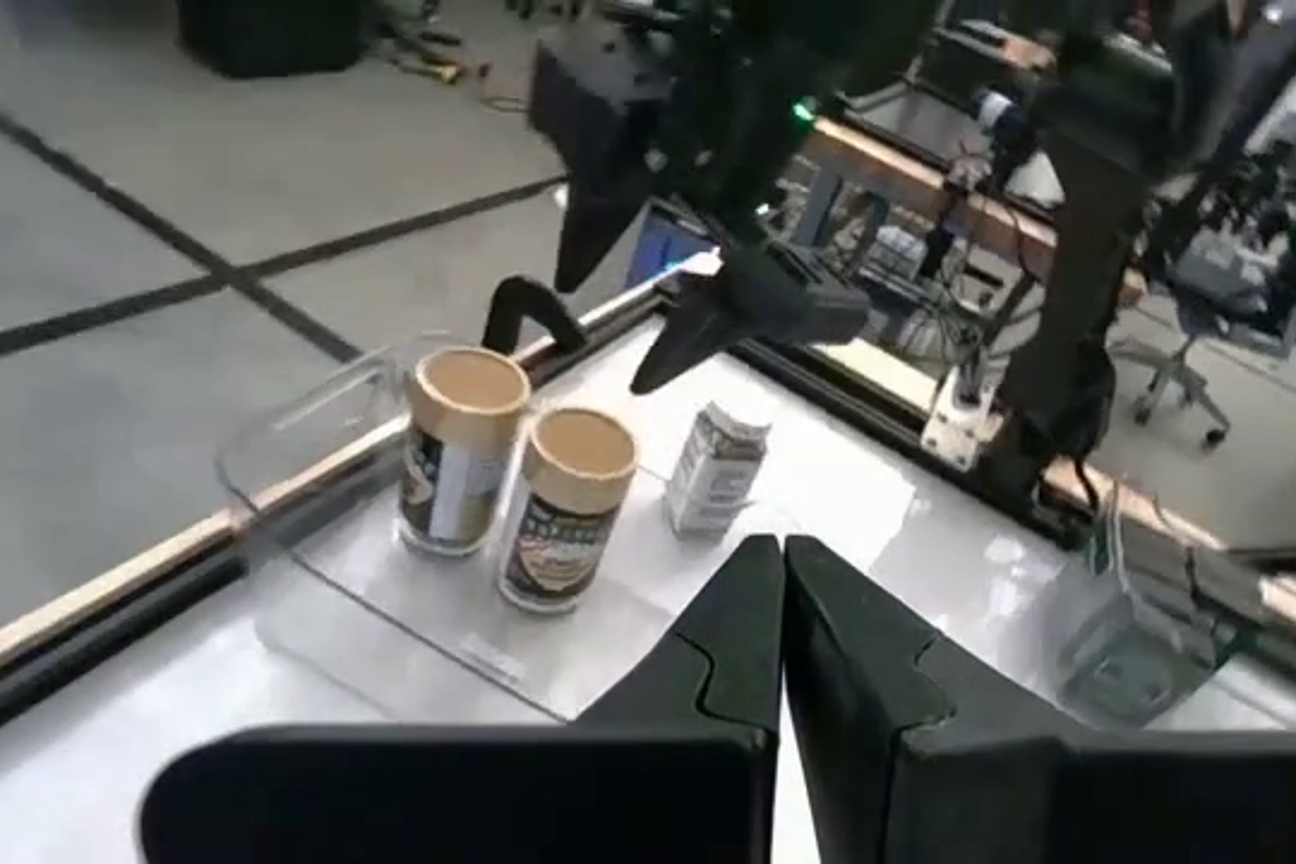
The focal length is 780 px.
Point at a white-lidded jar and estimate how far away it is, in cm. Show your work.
Location: (718, 464)
Opposite edges: (678, 461), (749, 490)
Size in the image = sqrt((749 - 678)**2 + (490 - 461)**2) = 77 px
Real size ~ 5.2 cm
Distance from the camera = focal length * real size / size in the image = 780 * 5.2 / 77 = 52.7 cm
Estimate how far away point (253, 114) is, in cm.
279.1
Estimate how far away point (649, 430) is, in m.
0.628
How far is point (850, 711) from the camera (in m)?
0.070
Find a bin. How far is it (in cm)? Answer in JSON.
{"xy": [301, 553], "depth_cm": 43.2}
